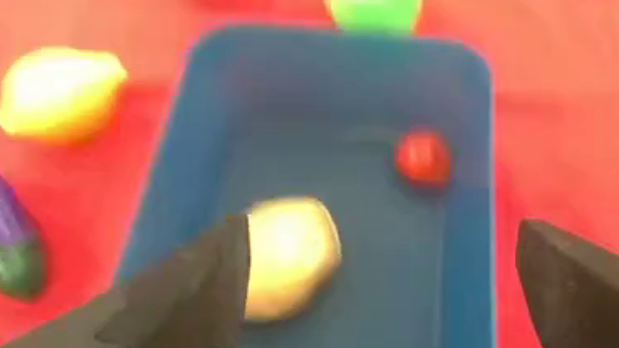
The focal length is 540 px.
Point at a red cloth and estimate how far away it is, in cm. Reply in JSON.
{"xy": [591, 170], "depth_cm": 26.9}
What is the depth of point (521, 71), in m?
0.302
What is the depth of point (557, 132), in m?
0.281
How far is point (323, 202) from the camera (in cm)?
26.3
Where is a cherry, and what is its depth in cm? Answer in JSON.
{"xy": [423, 154], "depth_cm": 25.2}
